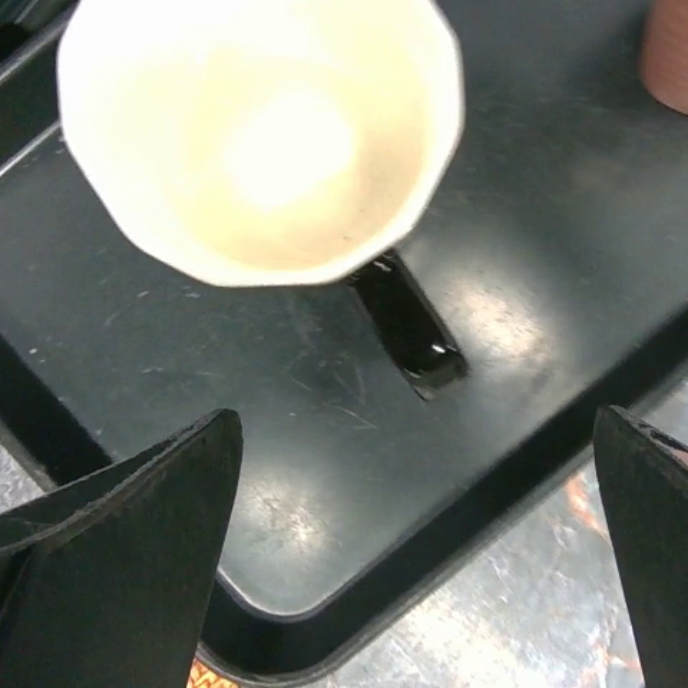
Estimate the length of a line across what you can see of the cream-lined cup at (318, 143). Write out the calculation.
Actual size ≈ 7.9 cm
Edges: (68, 143), (455, 143)
Size in pixels = 455 − 68 = 387 px
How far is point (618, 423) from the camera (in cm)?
13.1
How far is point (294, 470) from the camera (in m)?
0.247
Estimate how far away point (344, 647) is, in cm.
23.0
